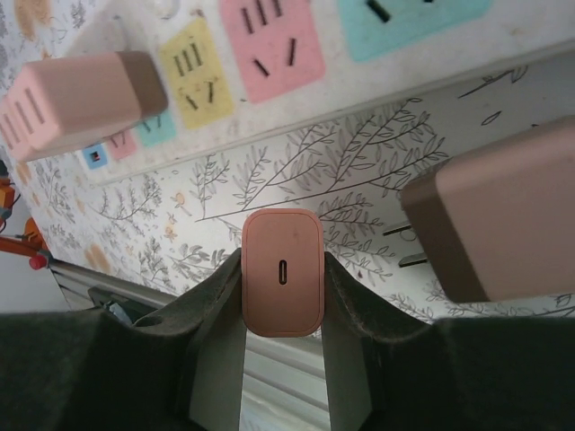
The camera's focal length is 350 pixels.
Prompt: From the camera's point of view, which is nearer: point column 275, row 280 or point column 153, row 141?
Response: point column 275, row 280

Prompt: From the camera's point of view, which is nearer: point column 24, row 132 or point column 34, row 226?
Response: point column 24, row 132

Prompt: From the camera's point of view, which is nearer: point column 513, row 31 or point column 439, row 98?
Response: point column 513, row 31

